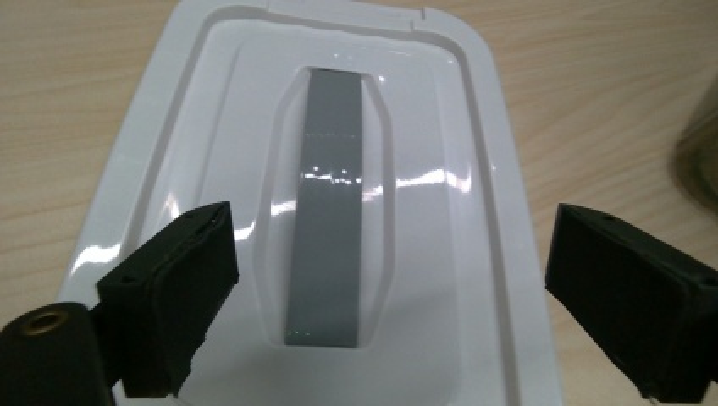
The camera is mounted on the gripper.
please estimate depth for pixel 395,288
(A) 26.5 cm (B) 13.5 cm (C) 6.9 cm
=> (B)
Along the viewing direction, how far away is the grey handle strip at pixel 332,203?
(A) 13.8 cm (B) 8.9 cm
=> (A)
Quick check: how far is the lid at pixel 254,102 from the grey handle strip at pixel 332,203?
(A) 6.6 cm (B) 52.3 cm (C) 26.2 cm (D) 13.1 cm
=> (A)
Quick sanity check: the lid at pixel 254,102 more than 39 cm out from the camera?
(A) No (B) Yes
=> (A)
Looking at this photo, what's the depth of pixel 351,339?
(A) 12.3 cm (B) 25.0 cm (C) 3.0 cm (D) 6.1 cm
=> (A)
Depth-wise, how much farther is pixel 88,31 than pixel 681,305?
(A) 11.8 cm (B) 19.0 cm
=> (A)
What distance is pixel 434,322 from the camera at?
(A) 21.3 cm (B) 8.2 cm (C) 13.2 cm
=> (C)
